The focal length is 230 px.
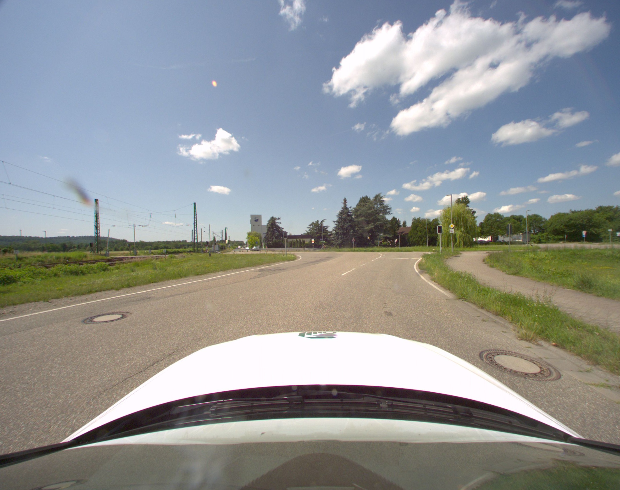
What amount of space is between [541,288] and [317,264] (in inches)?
438

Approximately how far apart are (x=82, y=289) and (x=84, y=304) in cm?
332

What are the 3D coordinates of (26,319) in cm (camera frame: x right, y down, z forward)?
(-583, 151, 470)

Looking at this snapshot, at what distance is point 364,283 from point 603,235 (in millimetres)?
93170

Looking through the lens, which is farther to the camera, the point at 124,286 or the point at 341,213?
the point at 341,213

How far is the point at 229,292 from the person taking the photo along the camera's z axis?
23.4 ft

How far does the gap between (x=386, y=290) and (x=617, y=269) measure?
21253mm

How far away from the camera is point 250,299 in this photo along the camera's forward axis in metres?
6.42

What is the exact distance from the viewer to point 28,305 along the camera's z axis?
20.0 ft

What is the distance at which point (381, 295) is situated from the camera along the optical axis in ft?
22.1

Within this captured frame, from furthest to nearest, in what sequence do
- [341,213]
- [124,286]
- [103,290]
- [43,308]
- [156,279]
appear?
[341,213]
[156,279]
[124,286]
[103,290]
[43,308]

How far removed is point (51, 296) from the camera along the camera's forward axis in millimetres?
7070

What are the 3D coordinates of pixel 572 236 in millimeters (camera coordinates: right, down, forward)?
(81048, -2371, 72876)

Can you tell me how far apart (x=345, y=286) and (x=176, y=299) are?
17.2 feet

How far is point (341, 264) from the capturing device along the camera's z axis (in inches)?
626

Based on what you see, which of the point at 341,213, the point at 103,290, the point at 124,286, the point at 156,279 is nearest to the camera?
the point at 103,290

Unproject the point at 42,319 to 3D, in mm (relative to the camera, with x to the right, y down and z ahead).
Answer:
(-5486, 1503, 4676)

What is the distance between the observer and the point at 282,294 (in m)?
7.02

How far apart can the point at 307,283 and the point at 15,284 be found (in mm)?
13994

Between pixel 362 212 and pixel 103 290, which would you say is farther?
pixel 362 212

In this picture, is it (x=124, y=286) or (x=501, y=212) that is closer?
(x=124, y=286)

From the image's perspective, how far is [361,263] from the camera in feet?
55.6

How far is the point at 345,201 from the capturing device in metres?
66.5
